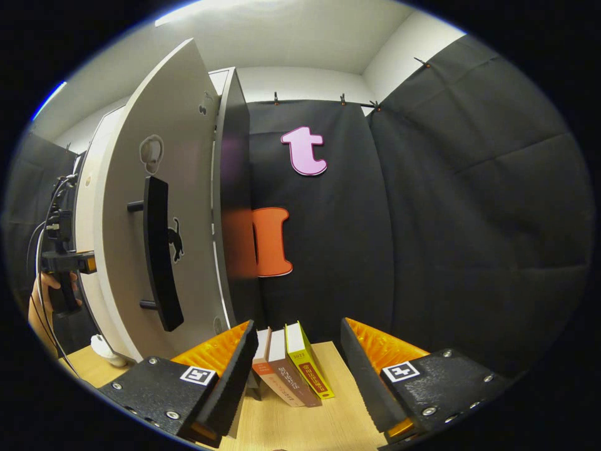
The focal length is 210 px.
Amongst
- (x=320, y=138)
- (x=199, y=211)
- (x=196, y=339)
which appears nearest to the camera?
(x=196, y=339)

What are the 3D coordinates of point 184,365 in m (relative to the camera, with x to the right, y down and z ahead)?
(-0.057, 0.078, 0.062)

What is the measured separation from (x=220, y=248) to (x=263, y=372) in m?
0.318

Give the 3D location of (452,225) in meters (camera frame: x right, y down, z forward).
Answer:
(0.537, -0.003, 0.555)

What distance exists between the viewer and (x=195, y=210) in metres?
0.276

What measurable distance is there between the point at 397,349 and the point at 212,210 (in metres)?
0.362

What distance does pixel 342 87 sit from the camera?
1.451m

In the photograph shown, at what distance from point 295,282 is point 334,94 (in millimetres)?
1723

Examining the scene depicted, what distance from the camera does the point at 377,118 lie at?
0.935 meters

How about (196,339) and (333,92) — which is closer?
(196,339)

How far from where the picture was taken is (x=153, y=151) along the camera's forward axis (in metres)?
0.161

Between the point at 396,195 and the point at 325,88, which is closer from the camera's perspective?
the point at 396,195

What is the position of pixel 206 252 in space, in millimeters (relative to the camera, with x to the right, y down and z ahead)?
(-157, 51, 304)

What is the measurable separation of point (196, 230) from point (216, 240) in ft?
0.218

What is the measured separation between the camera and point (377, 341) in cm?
9.9

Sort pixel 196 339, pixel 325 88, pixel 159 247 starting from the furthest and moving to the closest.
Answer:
pixel 325 88, pixel 196 339, pixel 159 247

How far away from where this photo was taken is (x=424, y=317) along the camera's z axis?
62.7cm

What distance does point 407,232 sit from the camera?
78.1cm

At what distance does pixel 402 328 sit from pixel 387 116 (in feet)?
4.022

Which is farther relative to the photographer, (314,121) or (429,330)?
(314,121)

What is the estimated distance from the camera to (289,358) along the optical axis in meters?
0.332

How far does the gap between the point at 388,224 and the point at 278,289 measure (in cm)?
57.3

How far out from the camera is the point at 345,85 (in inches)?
57.82
